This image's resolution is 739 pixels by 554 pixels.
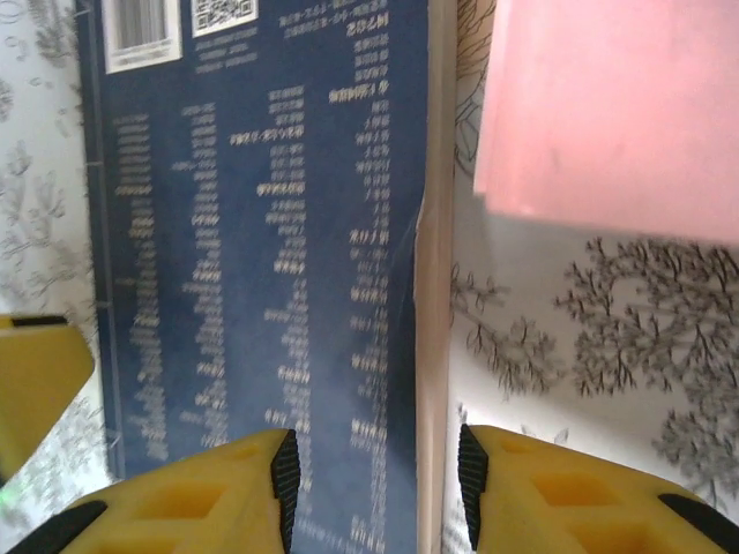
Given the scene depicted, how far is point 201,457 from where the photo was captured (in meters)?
0.08

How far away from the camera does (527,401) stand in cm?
10.8

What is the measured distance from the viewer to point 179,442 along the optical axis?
5.85 inches

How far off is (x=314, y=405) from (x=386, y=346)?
2.8cm

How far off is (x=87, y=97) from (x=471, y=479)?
17.0cm

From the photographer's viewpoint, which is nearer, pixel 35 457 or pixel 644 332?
pixel 644 332

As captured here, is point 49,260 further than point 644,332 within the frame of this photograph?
Yes

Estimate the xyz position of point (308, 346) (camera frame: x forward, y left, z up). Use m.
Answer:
(0.120, 0.017, -0.019)

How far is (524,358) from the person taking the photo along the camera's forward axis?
0.352ft

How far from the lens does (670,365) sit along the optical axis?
9.5cm

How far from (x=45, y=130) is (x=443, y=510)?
200mm

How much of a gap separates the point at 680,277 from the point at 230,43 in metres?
0.12

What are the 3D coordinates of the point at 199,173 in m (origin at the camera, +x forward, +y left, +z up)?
(0.132, 0.051, 0.030)

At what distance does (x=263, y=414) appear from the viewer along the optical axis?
0.426 feet

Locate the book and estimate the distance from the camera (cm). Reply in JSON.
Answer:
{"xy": [254, 266], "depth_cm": 12.5}

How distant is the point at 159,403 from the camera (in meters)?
0.15

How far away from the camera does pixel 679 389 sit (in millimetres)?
94

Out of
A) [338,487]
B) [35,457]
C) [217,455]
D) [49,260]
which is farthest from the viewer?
[35,457]
